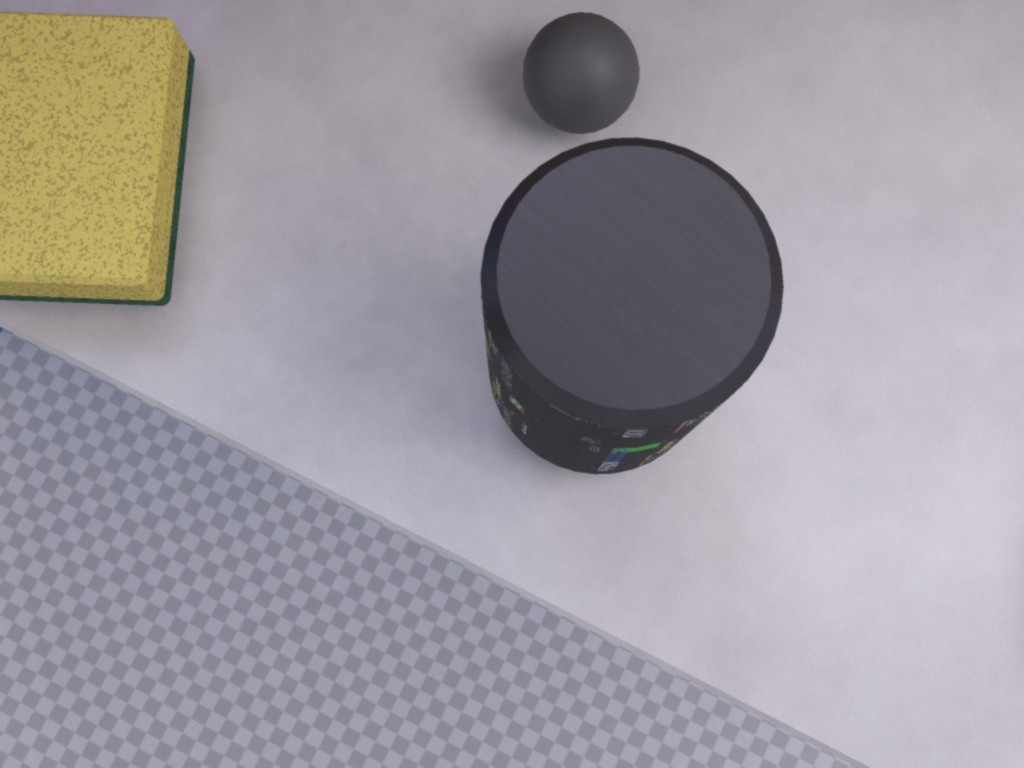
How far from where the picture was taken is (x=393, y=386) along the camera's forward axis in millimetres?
362

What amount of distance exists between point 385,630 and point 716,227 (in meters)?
0.815

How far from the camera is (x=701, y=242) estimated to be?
257 millimetres

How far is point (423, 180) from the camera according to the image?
376 millimetres

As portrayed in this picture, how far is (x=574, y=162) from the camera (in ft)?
0.856

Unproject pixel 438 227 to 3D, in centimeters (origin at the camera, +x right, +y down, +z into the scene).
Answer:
(-2.6, -5.5, 37.3)

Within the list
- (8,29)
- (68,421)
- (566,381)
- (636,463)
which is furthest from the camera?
(68,421)

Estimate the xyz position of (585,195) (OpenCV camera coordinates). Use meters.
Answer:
(0.018, -0.046, 0.259)

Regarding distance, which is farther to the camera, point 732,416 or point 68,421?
point 68,421

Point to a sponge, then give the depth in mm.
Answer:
(91,156), 349 mm

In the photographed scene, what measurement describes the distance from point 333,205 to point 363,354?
5.5cm

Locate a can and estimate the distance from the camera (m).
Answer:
(625, 301), 0.254 m

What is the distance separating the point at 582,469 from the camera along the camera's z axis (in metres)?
0.343

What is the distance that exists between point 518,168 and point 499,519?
0.124 metres

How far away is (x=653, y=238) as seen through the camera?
0.844ft

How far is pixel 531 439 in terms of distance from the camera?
329 mm

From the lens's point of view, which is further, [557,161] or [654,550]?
[654,550]

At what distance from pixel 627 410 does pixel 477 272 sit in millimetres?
134

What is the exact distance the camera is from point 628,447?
0.286 m
